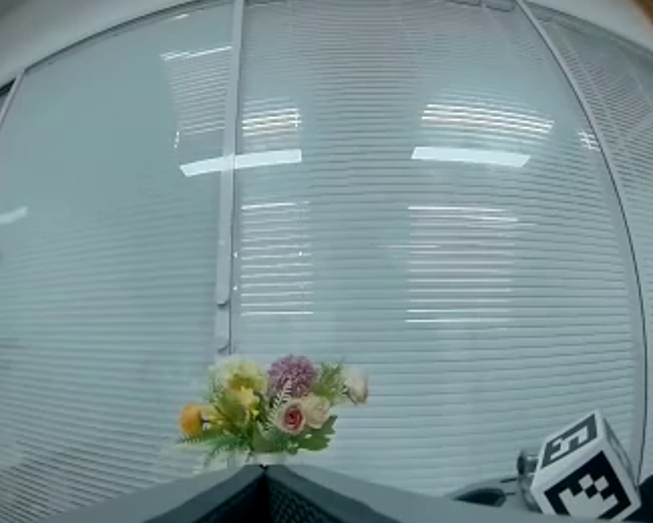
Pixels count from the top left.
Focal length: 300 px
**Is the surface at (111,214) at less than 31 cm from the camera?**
No.

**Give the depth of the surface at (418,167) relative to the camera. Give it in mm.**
735 mm.

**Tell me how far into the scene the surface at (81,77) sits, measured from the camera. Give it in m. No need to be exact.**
0.87 m.

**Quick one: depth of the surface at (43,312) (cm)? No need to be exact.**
59 cm.

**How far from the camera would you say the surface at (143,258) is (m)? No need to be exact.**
0.65 m.

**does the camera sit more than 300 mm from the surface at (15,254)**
Yes.

